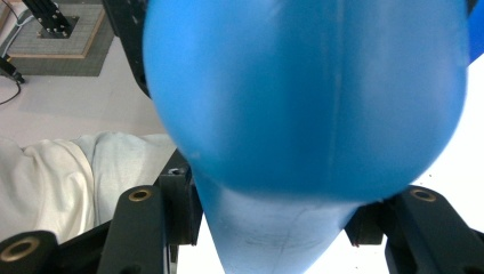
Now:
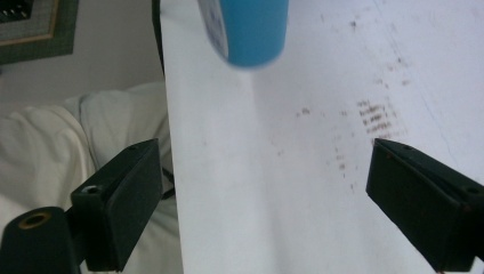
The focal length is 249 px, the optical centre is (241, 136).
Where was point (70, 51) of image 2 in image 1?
[96, 74]
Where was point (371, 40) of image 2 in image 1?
hidden
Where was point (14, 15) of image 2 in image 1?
[55, 33]
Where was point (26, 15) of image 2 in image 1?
[66, 35]
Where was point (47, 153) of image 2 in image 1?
[50, 197]
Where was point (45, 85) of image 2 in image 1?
[65, 101]
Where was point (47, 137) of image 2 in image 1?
[55, 178]
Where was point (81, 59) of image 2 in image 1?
[105, 83]
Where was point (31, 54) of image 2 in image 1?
[60, 70]
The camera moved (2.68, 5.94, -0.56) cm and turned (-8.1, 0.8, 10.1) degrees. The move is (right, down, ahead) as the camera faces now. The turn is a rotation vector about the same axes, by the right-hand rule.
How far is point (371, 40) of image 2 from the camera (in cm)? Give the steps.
Same point in image 1: hidden, so can't triangulate
Estimated depth ≈ 31.7 cm
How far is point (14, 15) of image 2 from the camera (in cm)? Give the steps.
Same point in image 1: (55, 33)
Lens distortion: small
With the camera's turn undone = (55, 33) rotated by (8.1, -0.8, -10.1) degrees = (18, 26)
Parallax in y = 26 - 15 = 11 px
Pixels from centre = 26 - 136 = -110 px
Depth = (focal length * move down - pixels from centre * move ahead) / parallax = (249 * 5.94 - (-110) * (-0.56)) / 11 = (1479.06 - 61.6) / 11 = 1417.46 / 11 = 128.9 cm
